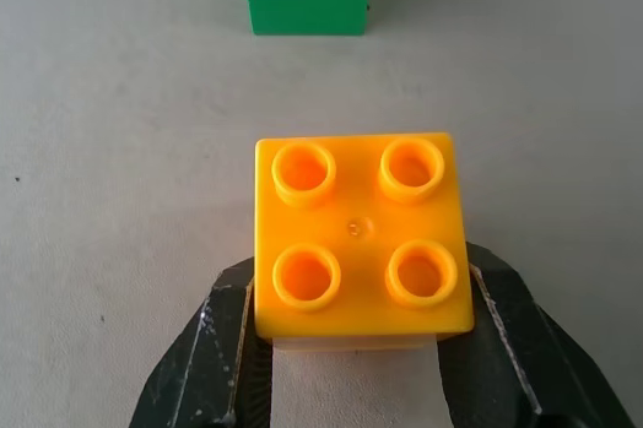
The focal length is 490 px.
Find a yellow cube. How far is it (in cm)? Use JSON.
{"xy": [361, 266], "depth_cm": 7.6}
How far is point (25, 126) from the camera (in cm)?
13.4
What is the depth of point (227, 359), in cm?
6.5
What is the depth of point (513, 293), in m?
0.07
